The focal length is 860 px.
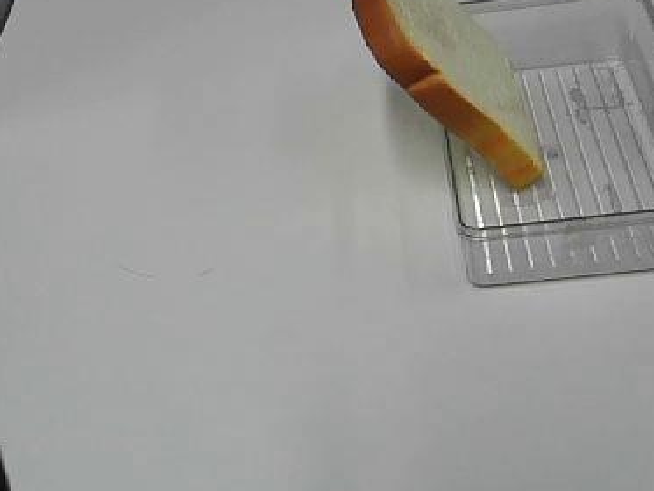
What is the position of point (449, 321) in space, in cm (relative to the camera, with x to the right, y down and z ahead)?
(6.2, 3.8, 43.3)

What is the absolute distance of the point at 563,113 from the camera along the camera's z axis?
52.5 cm

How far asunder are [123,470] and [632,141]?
33.3cm

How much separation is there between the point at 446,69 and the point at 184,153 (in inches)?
7.28

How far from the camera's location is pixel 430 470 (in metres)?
0.38

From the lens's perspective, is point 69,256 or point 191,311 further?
point 69,256

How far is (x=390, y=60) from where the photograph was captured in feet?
1.39

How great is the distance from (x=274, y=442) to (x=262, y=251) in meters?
0.12

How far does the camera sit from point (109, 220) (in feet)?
1.67

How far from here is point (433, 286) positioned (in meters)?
0.45

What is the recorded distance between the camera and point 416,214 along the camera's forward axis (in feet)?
1.59

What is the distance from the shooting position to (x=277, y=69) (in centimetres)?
58.7

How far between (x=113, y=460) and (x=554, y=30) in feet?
1.19

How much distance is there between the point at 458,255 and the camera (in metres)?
0.46

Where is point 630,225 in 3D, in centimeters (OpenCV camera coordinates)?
(14.3, -1.0, 40.6)

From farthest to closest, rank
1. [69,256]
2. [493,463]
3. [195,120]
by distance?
1. [195,120]
2. [69,256]
3. [493,463]

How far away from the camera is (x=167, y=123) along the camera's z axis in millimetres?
563

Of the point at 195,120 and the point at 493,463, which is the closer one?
the point at 493,463

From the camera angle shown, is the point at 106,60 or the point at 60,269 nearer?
the point at 60,269

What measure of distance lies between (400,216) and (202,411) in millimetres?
155

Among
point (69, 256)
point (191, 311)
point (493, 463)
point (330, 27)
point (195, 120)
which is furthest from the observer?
point (330, 27)

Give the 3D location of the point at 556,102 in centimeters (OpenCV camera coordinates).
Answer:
(14.1, -8.8, 53.1)

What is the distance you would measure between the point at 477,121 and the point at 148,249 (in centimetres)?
19.6
